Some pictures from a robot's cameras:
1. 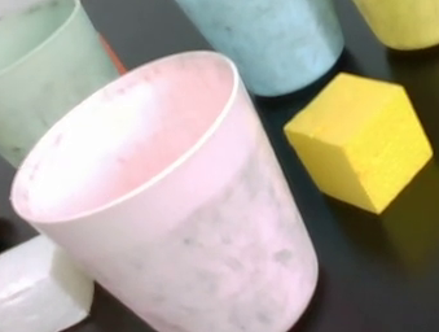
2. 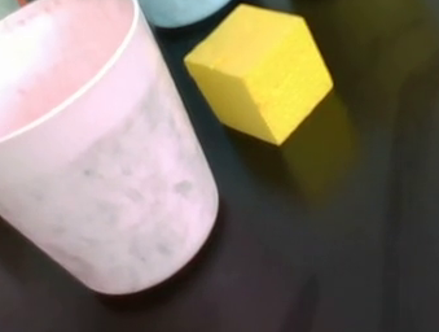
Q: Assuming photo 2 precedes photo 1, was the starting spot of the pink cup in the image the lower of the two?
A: No.
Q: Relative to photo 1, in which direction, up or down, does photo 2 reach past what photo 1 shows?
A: Down.
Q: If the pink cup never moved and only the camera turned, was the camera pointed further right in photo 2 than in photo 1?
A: Yes.
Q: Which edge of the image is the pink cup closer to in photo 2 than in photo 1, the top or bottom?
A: Top.
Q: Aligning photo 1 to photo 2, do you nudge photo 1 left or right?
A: Left.
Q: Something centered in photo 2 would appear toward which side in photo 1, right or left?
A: Right.
